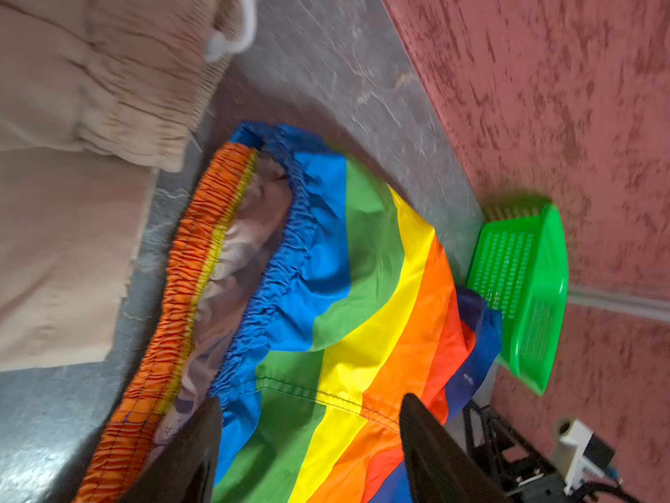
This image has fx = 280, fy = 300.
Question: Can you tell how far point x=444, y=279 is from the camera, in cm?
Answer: 31.2

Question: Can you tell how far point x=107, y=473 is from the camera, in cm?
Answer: 14.2

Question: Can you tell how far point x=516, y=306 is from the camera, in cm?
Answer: 43.5

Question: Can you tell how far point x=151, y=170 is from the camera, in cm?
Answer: 13.6

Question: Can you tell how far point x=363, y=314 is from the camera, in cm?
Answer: 21.9

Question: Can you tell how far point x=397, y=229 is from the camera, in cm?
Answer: 24.1

